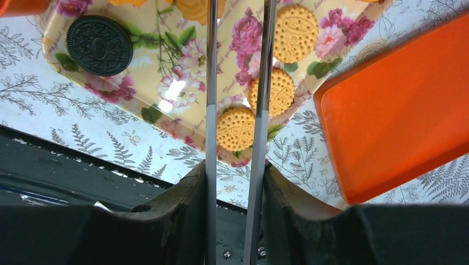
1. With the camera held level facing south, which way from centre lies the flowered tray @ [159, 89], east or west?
east
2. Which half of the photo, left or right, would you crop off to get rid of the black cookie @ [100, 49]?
left
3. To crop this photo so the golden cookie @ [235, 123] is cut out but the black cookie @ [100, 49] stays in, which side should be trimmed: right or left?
right
